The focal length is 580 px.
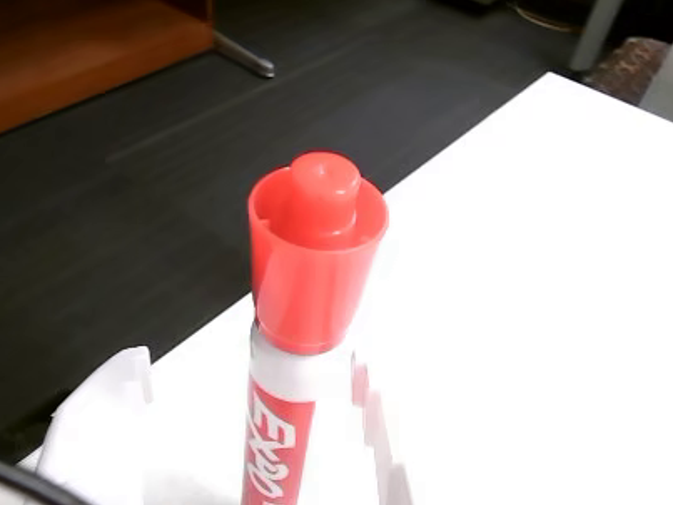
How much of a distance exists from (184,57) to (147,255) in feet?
2.324

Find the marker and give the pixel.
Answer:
[293, 382]

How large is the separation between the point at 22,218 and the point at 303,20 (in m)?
1.068

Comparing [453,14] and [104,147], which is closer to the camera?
[104,147]

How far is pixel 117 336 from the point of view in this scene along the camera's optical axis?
89.4cm

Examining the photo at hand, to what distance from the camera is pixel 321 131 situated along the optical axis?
1.368 metres

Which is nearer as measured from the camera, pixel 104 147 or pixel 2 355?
pixel 2 355

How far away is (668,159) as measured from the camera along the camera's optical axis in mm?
286

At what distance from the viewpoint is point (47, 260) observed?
3.250 feet

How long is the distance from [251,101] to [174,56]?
24.5 centimetres

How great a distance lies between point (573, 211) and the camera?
0.841 feet

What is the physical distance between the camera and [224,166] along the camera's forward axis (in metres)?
1.235

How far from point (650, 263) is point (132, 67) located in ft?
4.554

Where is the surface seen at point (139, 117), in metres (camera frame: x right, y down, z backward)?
(-0.449, -0.305, -1.331)

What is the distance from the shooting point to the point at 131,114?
1.339 metres

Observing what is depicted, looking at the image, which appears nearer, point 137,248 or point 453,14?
point 137,248

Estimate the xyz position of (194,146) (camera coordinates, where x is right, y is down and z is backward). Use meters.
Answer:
(-0.310, -0.231, -1.275)

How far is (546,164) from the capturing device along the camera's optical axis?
27.6 centimetres
